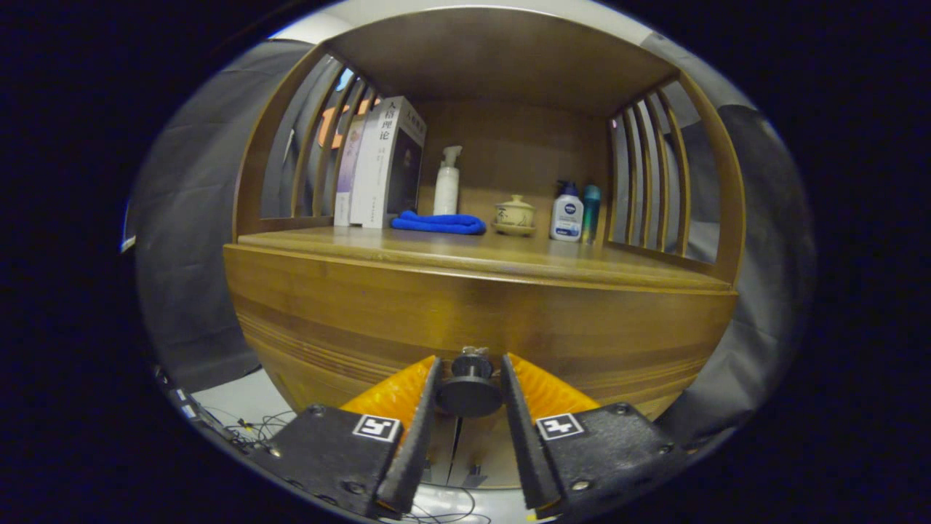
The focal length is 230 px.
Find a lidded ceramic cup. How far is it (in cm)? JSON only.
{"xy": [515, 214], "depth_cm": 39.5}
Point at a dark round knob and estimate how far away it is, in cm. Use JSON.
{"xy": [469, 394], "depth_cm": 10.3}
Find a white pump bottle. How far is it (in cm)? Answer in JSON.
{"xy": [446, 182], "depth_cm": 42.3}
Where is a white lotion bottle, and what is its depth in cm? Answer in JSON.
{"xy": [566, 213], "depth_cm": 42.5}
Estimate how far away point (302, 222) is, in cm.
27.0
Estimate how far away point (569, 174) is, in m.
0.437
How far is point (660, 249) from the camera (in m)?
0.261
